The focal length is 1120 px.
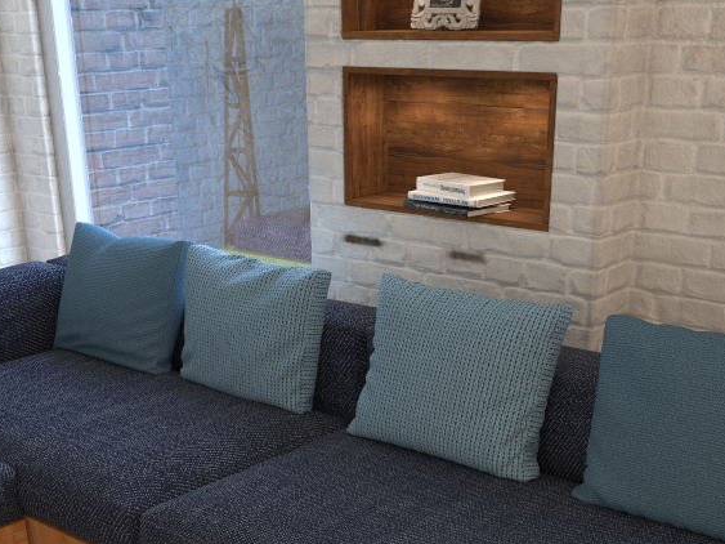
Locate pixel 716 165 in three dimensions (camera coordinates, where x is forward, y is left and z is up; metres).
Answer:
(2.77, -0.84, 0.24)

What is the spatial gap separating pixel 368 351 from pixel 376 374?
23 centimetres

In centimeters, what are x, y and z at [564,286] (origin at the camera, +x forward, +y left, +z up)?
(289, -51, -4)

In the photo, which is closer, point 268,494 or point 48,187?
point 268,494

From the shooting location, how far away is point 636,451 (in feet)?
7.55

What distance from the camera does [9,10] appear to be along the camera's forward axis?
4.53m

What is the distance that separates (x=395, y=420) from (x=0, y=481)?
98 cm

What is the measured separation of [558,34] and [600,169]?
12.8 inches

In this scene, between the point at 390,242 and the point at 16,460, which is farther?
the point at 390,242

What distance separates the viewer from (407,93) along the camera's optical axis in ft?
11.0

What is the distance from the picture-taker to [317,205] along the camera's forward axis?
3.40 m

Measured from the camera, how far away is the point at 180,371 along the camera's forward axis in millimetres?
3311

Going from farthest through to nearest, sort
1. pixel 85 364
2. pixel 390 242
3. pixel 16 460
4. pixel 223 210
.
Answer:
pixel 223 210 > pixel 85 364 > pixel 390 242 > pixel 16 460

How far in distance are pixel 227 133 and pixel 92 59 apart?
0.75 metres

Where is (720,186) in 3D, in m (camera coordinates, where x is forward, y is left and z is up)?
(2.77, -0.85, 0.19)

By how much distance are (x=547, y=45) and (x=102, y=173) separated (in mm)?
2229

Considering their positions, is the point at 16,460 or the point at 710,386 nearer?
the point at 710,386

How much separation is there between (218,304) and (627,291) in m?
1.11

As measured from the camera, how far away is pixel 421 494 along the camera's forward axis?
8.01 ft

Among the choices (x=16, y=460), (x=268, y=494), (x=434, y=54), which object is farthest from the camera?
(x=434, y=54)

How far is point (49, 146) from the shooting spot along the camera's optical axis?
4.57 m

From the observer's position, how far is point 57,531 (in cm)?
272

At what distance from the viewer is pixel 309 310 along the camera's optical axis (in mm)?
3016
